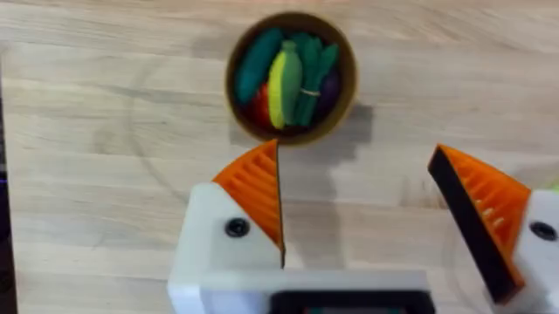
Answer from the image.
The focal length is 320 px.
please estimate depth for the point at [97, 78]
Measure in centimeters. Tell me briefly. Answer: 43.4 centimeters or so.
Tell which is farther away: the pale wood-grain tabletop located at [104, 131] or the vegetable located at [254, 64]. Tell me briefly. Answer: The pale wood-grain tabletop, I'd say.
Estimate the distance between the camera and the bucket located at [291, 78]. Measure in centimeters. Answer in a sentence. Answer: The bucket located at [291, 78] sits about 34.1 centimeters away.
